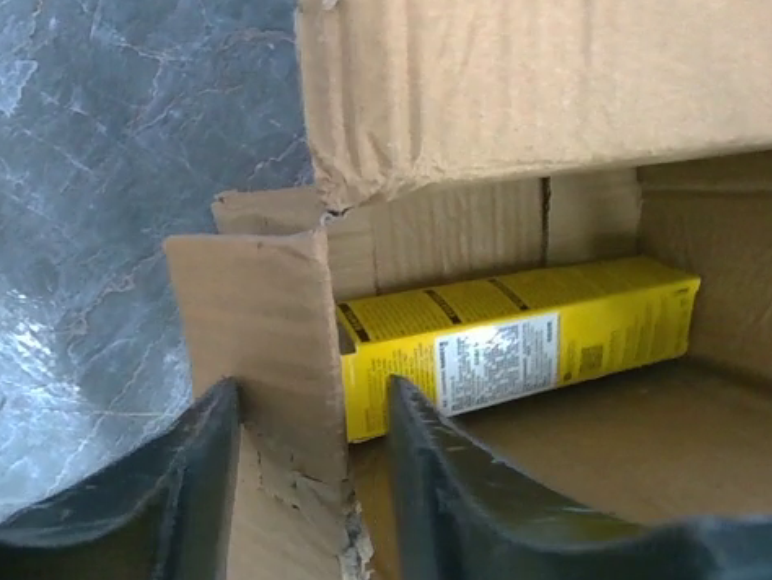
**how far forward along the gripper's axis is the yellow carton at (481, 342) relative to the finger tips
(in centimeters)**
6.6 centimeters

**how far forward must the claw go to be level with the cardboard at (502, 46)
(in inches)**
1.2 inches

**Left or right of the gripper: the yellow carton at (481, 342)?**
Right

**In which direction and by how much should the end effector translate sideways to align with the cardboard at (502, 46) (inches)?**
Right 1.4 inches

